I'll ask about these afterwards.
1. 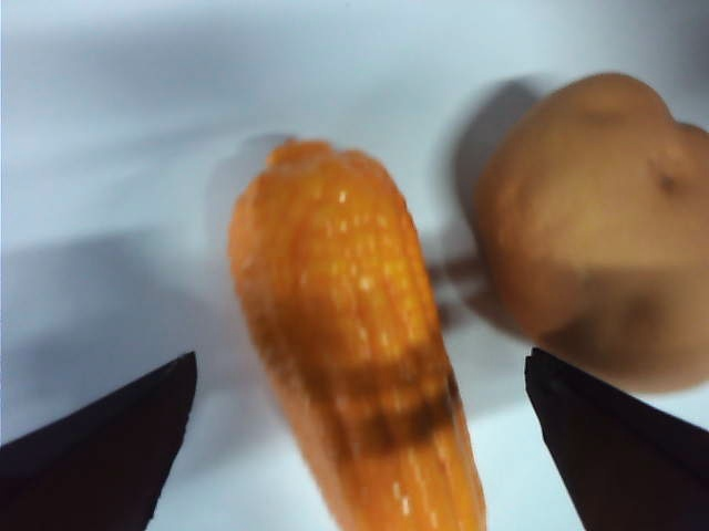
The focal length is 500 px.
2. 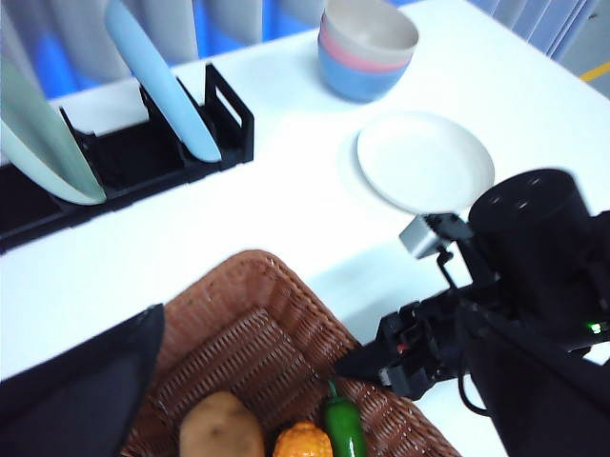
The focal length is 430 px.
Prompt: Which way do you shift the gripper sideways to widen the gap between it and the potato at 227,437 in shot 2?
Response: Right.

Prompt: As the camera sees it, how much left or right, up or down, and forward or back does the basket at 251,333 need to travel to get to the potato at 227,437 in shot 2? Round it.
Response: 0 centimeters left, 6 centimeters down, 11 centimeters back.

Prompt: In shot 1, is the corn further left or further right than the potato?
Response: Left.

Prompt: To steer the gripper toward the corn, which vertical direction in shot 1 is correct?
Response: Up.

